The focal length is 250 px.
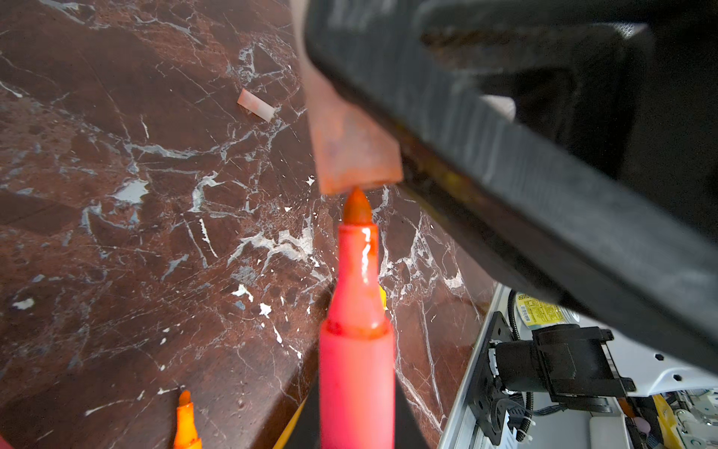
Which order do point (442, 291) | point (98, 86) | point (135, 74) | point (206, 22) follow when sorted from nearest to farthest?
point (98, 86), point (135, 74), point (206, 22), point (442, 291)

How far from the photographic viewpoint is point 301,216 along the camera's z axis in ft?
0.877

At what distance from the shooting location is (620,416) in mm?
536

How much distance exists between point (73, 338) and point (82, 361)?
13 mm

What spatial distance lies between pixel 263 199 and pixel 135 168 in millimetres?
95

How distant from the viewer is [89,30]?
19.9 cm

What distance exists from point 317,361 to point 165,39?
313mm

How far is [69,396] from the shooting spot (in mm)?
130

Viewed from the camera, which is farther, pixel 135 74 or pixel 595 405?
pixel 595 405

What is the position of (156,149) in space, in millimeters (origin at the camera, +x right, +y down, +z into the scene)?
(-159, -54, 199)

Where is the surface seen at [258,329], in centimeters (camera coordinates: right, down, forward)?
(-7.9, 7.9, 20.1)

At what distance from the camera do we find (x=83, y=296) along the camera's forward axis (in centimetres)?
14.6

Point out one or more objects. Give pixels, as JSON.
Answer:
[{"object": "pale cap", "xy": [350, 156]}, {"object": "pinkish-red pen", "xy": [356, 369]}]

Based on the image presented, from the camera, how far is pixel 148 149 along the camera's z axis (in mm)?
195

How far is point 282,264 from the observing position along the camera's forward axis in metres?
0.234

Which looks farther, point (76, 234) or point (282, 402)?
point (282, 402)

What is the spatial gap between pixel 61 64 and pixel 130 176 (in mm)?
87

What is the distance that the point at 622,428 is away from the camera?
516 millimetres
